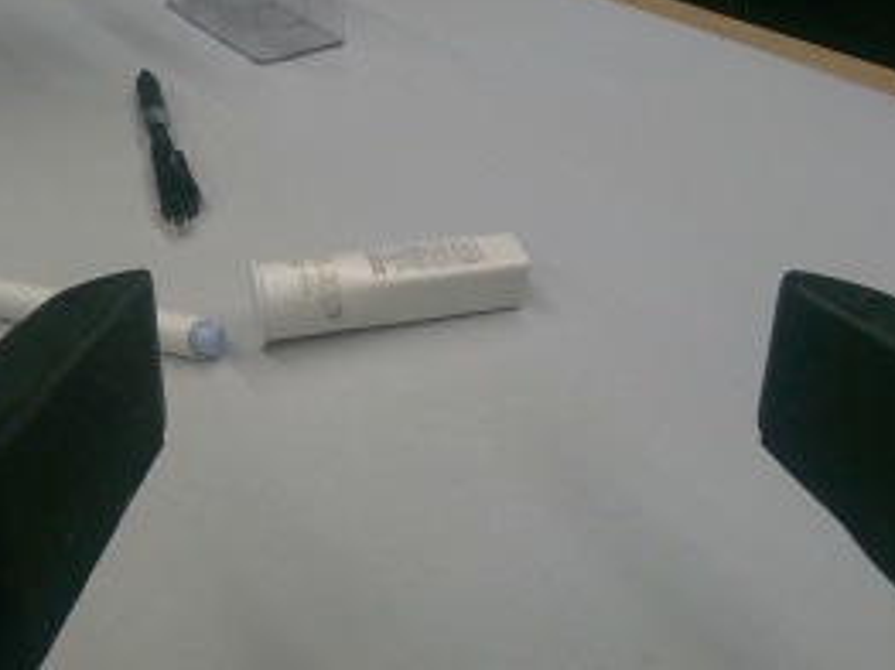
In camera coordinates, the black pen has a depth of 286 millimeters.
At full length, the white tube @ x=425, y=282 measures close to 86 millimeters.
For the white tube @ x=425, y=282, the width is 24 millimeters.
Taking depth into account, the white tube @ x=425, y=282 and the black pen @ x=179, y=196 are 111 millimeters apart.
